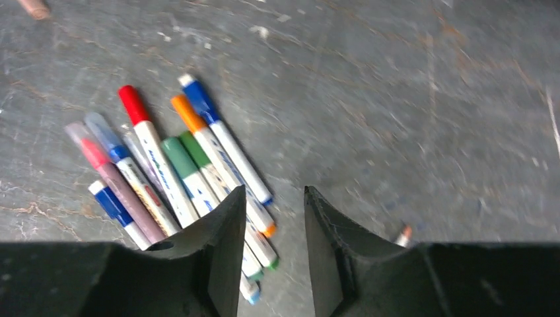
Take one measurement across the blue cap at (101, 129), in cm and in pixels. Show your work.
Real size ≈ 4.4 cm
Edge pixels: (90, 113), (122, 159)
Size in the image = √((122 - 90)² + (159 - 113)²) = 56 px
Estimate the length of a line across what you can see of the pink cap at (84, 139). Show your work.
Real size ≈ 4.0 cm
Edge pixels: (71, 123), (103, 164)
Size in the image = √((103 - 71)² + (164 - 123)²) = 52 px
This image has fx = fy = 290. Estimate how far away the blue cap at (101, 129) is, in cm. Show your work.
Depth = focal length × real size / size in the image = 290 × 4.4 / 56 = 22.8 cm
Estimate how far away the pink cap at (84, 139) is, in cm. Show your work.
Depth = focal length × real size / size in the image = 290 × 4.0 / 52 = 22.3 cm
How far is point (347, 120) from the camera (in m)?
0.207
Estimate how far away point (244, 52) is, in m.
0.208
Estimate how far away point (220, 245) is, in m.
0.078
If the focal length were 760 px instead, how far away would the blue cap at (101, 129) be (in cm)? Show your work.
Depth = focal length × real size / size in the image = 760 × 4.4 / 56 = 59.7 cm
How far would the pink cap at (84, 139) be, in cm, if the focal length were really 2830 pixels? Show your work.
Depth = focal length × real size / size in the image = 2830 × 4.0 / 52 = 217.7 cm
